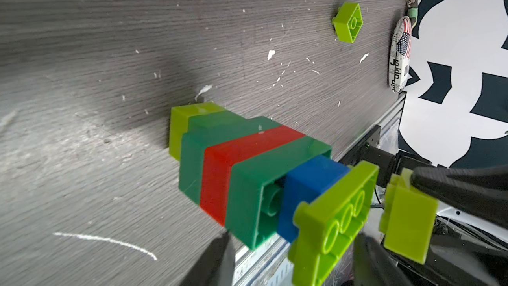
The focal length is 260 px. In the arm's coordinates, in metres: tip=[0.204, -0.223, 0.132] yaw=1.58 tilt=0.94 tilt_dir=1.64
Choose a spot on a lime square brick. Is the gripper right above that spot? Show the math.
Lime square brick: at (409, 224)
Spot straight below the gripper: (131, 143)
Error right in the picture ≈ 0.058 m
Error up in the picture ≈ -0.018 m
Picture right, in the arm's axes = (cos(yaw), sin(yaw)) = (cos(1.58), sin(1.58)) = (-0.009, 1.000)
Picture up, in the arm's axes = (-sin(yaw), cos(yaw)) = (-1.000, -0.009)
Move = error right × picture right + error up × picture up = 0.058 × (-0.009, 1.000) + (-0.018) × (-1.000, -0.009) = (0.017, 0.058) m
Goal = tip + move = (0.204, -0.223) + (0.017, 0.058) = (0.221, -0.165) m
Distance to move = √(0.017² + 0.058²) = 0.060 m
Lined up (within 0.02 m)? 0.060 ≥ 0.02, so no
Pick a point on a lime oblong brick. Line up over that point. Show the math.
Lime oblong brick: at (333, 224)
Spot straight below the gripper: (131, 143)
Error right in the picture ≈ 0.014 m
Error up in the picture ≈ 0.007 m, ignoring height (the point only appears below the landing spot because of the viewpoint)
Picture right, in the arm's axes = (cos(yaw), sin(yaw)) = (cos(1.58), sin(1.58)) = (-0.009, 1.000)
Picture up, in the arm's axes = (-sin(yaw), cos(yaw)) = (-1.000, -0.009)
Move = error right × picture right + error up × picture up = 0.014 × (-0.009, 1.000) + 0.007 × (-1.000, -0.009) = (-0.007, 0.014) m
Goal = tip + move = (0.204, -0.223) + (-0.007, 0.014) = (0.197, -0.209) m
Distance to move = √((-0.007)² + 0.014²) = 0.016 m
Lined up before the move (within 0.02 m)? 0.016 < 0.02, so yes
